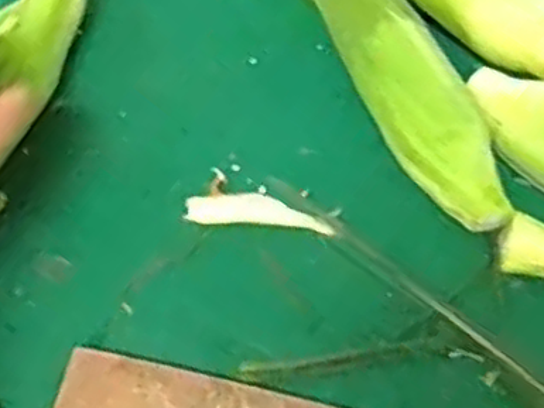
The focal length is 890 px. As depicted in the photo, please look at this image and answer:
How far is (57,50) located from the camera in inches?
22.45

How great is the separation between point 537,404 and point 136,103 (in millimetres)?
316

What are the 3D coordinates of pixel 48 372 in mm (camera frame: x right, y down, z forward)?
(-129, 97, 508)

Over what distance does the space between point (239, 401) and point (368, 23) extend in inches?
10.08

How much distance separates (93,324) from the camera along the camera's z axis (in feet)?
1.734

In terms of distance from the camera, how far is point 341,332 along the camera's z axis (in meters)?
0.527

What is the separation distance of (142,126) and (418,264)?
0.202 m

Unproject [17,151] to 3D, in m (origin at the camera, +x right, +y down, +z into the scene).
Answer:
(-0.165, -0.034, 0.574)

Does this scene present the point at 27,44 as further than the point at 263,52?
No

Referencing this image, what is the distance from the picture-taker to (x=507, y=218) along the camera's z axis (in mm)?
538

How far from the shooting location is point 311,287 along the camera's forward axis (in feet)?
1.773

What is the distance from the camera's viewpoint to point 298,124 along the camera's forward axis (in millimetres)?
590

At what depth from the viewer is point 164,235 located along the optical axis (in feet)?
1.818

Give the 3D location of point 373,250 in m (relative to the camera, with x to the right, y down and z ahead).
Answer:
(0.063, 0.029, 0.550)

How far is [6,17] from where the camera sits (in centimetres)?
56.2

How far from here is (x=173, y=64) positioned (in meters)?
0.610

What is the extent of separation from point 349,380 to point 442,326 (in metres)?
0.064

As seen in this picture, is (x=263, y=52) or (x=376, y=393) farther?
(x=263, y=52)

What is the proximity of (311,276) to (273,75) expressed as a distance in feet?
0.484

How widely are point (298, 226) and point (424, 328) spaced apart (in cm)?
10.0
